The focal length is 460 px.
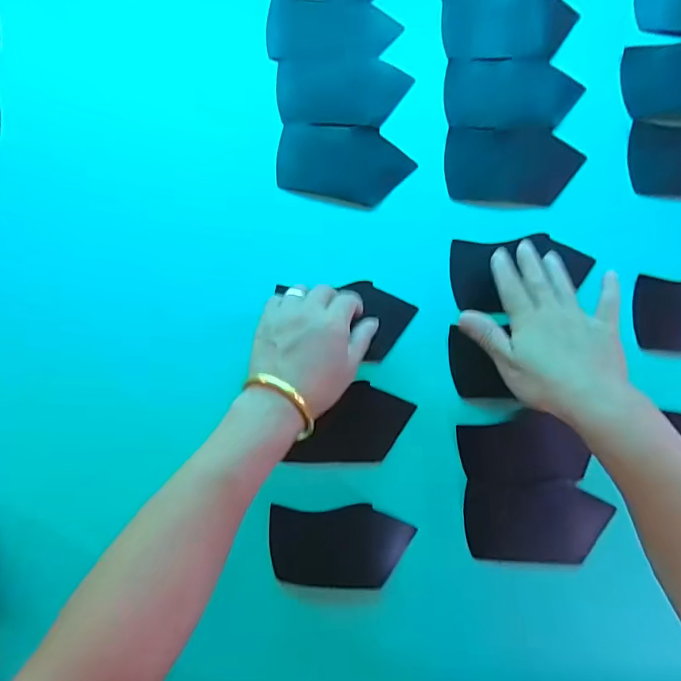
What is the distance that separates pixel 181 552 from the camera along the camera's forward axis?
0.288 meters

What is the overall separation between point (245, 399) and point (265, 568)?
0.187 meters

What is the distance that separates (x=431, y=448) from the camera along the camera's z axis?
433mm

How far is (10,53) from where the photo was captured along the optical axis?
488mm

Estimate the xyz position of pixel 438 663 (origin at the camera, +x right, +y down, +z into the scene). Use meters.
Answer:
(0.092, 0.303, 0.429)

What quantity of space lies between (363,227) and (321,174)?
6.8 cm

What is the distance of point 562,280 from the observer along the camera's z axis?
1.333 feet

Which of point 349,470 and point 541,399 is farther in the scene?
point 349,470

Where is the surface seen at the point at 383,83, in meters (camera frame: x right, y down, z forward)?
(0.044, -0.262, 0.465)

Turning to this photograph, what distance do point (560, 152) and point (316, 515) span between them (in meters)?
0.423

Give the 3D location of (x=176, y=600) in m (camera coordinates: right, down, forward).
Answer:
(-0.103, 0.164, 0.287)

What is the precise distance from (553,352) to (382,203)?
222mm

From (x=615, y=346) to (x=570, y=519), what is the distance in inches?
7.15

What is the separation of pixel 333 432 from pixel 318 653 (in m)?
0.199

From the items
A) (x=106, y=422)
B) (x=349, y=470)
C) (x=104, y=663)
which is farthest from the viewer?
(x=106, y=422)

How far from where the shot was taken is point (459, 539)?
429 millimetres

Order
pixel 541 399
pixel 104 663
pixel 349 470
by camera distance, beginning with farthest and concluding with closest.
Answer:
pixel 349 470, pixel 541 399, pixel 104 663

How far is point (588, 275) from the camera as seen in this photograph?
44.6cm

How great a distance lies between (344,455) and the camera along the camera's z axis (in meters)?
0.430

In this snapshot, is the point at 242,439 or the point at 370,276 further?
the point at 370,276

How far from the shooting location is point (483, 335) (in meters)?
0.380

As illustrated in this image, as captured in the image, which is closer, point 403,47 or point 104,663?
point 104,663

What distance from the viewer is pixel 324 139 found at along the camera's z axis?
1.515 feet
